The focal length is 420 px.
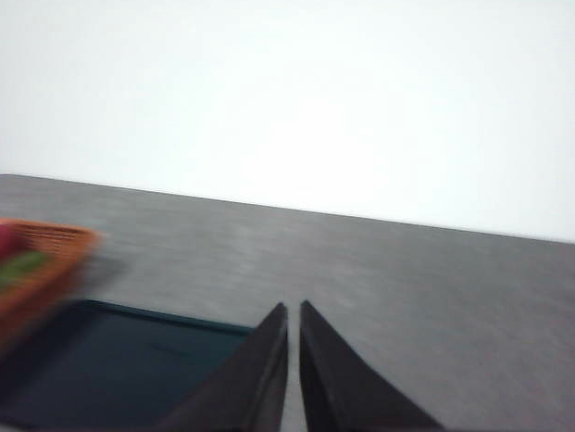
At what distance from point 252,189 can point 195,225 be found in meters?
0.147

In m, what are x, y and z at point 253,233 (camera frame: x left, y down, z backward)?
(0.057, 0.029, -0.694)

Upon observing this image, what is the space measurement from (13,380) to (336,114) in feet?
1.873

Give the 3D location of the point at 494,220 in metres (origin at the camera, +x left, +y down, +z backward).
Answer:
(-0.353, 0.007, -0.710)

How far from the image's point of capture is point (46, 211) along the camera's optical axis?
74.3 centimetres

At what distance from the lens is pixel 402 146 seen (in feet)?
2.313

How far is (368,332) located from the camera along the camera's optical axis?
0.475 m

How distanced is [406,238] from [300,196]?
0.212 m

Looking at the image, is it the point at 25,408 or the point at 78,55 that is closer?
the point at 25,408

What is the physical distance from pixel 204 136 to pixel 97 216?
23.7 centimetres

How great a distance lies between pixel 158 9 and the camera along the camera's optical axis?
72.3 centimetres

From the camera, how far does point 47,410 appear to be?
36.0 cm

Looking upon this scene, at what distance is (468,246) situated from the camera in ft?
2.224

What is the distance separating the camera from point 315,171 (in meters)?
0.762

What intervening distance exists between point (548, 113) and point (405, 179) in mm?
232

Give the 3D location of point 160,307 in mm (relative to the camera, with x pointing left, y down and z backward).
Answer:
(152, 109, -503)

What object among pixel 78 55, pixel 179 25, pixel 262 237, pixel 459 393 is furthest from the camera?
pixel 78 55

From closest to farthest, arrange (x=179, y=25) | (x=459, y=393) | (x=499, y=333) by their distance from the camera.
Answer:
(x=459, y=393), (x=499, y=333), (x=179, y=25)

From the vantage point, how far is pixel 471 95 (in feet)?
2.131

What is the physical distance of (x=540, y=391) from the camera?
402 millimetres

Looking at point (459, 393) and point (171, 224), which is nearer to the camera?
point (459, 393)

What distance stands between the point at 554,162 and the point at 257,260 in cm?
48.8
